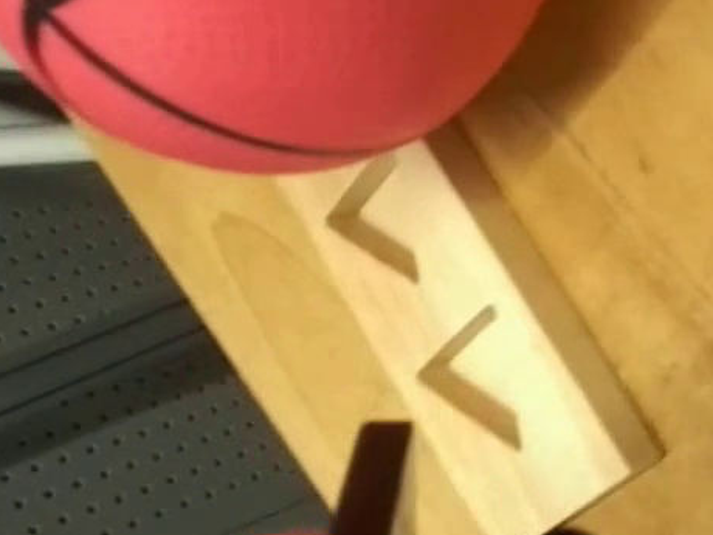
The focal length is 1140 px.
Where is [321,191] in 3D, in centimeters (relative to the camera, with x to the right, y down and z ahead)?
(-0.8, -2.0, 30.0)

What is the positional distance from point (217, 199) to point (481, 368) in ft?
0.400

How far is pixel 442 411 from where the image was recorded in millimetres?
281

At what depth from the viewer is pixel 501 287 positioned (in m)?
0.258

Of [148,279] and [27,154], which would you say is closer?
[27,154]

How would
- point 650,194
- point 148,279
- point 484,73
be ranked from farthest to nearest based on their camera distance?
1. point 148,279
2. point 650,194
3. point 484,73

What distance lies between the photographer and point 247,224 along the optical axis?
0.348 m

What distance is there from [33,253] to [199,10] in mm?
945

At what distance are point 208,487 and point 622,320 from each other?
32.52 inches

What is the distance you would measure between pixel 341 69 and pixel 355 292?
0.112 m

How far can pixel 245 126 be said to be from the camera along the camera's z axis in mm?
200

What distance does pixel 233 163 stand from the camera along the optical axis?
21.7 centimetres

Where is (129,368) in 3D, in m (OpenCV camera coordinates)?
(-0.176, 0.080, 0.926)

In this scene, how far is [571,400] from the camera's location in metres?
0.249

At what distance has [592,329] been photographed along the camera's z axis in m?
0.257

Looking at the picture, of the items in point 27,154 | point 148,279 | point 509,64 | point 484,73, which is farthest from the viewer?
point 148,279

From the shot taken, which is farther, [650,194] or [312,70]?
[650,194]

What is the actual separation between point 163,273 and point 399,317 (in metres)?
0.892

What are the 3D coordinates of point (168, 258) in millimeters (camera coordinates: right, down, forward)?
(-60, -3, 382)

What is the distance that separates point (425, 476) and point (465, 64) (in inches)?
5.59

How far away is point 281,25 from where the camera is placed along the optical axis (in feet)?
0.604

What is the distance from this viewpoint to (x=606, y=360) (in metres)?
0.255

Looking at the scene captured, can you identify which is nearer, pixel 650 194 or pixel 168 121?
pixel 168 121
